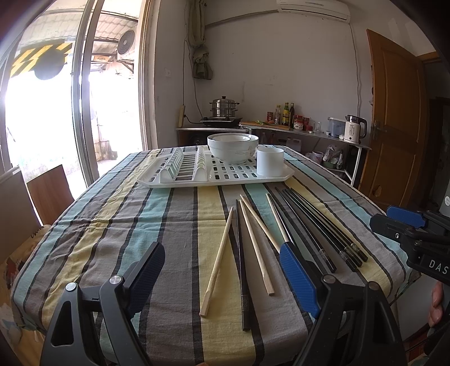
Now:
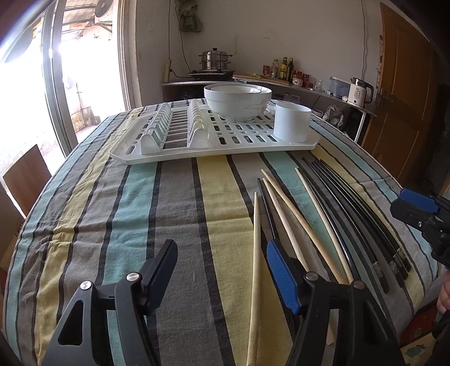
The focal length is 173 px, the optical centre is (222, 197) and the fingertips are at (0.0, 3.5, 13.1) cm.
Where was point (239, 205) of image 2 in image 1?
[220, 213]
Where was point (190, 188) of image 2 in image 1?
[190, 204]
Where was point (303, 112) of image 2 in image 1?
[276, 153]
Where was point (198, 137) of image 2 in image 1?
[199, 173]
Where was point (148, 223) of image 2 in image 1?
[162, 220]
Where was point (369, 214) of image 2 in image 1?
[324, 221]
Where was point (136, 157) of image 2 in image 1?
[156, 183]
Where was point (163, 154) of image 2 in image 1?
[175, 183]
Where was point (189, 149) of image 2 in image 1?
[193, 181]
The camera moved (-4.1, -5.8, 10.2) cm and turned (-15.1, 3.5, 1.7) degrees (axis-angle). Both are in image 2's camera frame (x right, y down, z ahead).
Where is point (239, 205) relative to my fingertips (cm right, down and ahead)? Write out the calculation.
Match in image 1: (220, 213)
Lens distortion: small
Without the rotation = (220, 213) rotated by (15.1, -3.5, -1.7) degrees = (209, 167)
Disparity in y = 167 - 205 = -38 px
Pixels from centre = 167 - 197 = -30 px
Depth = (focal length × move down - pixels from centre × move ahead) / disparity = (173 × (-5.8) - (-30) × 10.2) / (-38) = (-1003.4 - (-306)) / (-38) = -697.4 / (-38) = 18.4 cm
Right of the camera = (x - centre x) × depth / focal length = (239 - 222) × 18.4 / 173 = 1.8 cm
Down from the camera = (y - centre y) × depth / focal length = (205 - 197) × 18.4 / 173 = 0.9 cm
Offset = (right, down, depth) - fingertips = (1.8, 0.9, 18.4) - (0.0, 3.5, 13.1) = (1.8, -2.6, 5.3) cm
Between the fingers? no
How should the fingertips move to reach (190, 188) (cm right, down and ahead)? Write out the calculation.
Match in image 1: (190, 204)
Lens distortion: small
Without the rotation = (190, 204) rotated by (15.1, -3.5, -1.7) degrees = (177, 159)
Disparity in y = 159 - 188 = -29 px
Pixels from centre = 159 - 197 = -38 px
Depth = (focal length × move down - pixels from centre × move ahead) / disparity = (173 × (-5.8) - (-38) × 10.2) / (-29) = (-1003.4 - (-387.6)) / (-29) = -615.8 / (-29) = 21.2 cm
Right of the camera = (x - centre x) × depth / focal length = (190 - 222) × 21.2 / 173 = -3.9 cm
Down from the camera = (y - centre y) × depth / focal length = (188 - 197) × 21.2 / 173 = -1.1 cm
Offset = (right, down, depth) - fingertips = (-3.9, -1.1, 21.2) - (0.0, 3.5, 13.1) = (-3.9, -4.6, 8.1) cm
Between the fingers? no
